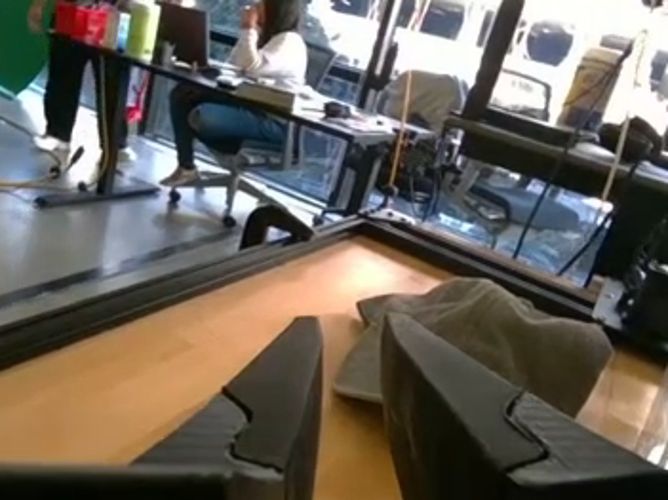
Please determine whether point column 609, row 327 is closer to the camera than the table @ column 153, row 67.
A: Yes
B: No
A
